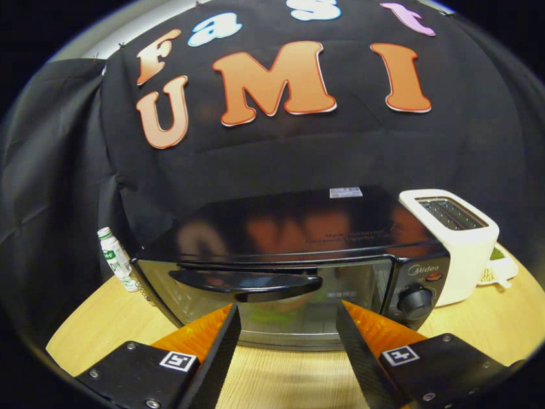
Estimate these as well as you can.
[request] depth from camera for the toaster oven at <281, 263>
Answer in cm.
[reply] 14.7 cm
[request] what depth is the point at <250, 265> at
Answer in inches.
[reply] 6.1 in
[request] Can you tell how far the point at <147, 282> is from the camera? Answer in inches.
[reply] 7.8 in
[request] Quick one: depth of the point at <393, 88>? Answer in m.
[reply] 0.442 m
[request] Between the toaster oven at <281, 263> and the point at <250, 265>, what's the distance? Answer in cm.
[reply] 2.5 cm
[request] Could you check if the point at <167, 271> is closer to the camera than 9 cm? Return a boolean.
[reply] false
